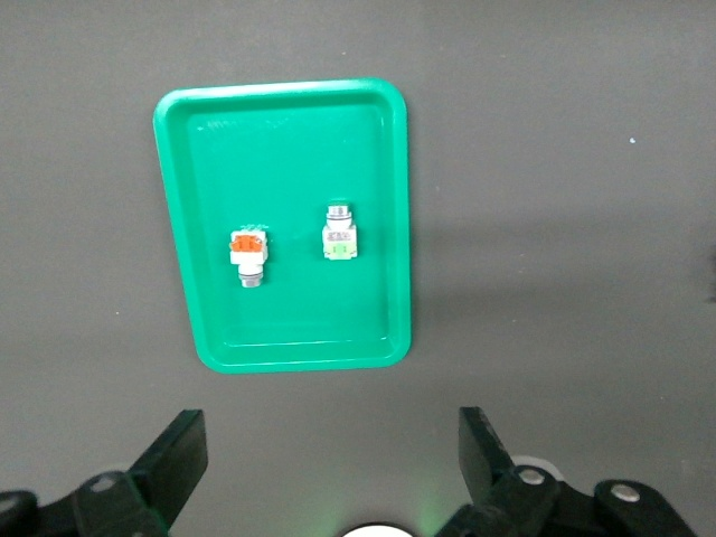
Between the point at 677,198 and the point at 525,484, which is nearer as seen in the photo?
the point at 525,484

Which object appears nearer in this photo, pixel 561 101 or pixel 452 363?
pixel 561 101

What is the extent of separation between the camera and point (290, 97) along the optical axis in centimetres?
45.1

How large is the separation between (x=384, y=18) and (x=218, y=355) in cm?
42.9

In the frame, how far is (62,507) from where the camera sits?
10.4 centimetres

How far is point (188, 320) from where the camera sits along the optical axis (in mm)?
550

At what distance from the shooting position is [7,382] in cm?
57.9

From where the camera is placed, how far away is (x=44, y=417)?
598 millimetres

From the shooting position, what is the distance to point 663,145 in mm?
482

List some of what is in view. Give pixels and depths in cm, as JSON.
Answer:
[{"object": "green tray", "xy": [284, 101], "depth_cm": 45.7}]

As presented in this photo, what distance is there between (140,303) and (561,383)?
557 mm

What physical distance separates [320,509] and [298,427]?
0.150 metres

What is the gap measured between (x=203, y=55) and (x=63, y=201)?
9.37 inches

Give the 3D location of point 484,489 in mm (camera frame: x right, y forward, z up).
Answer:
(34, 119, -60)

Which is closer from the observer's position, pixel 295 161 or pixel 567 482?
pixel 295 161

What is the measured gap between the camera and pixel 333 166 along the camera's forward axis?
0.489 m

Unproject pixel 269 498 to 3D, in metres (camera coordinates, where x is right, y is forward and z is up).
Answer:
(-0.138, 0.642, -0.335)

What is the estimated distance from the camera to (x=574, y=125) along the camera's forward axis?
1.559 feet
